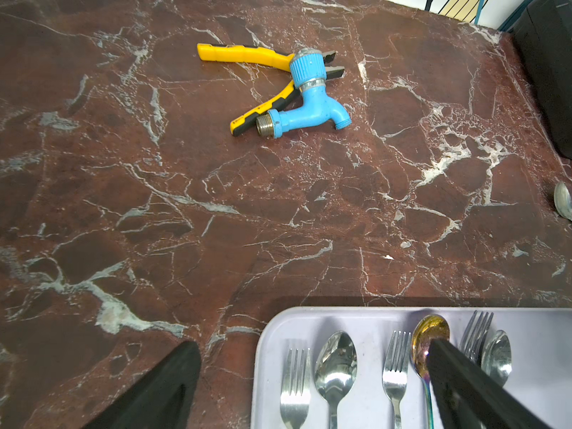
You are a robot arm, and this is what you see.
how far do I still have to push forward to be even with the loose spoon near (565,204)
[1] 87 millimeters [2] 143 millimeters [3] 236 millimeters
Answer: 3
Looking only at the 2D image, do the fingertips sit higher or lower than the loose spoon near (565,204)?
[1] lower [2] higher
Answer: 1
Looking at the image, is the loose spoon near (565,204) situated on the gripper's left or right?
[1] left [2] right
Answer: 2
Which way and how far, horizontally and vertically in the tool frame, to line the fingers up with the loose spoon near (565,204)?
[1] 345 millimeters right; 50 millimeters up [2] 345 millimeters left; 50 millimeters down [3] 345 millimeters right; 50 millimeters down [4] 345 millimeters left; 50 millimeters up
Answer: 3
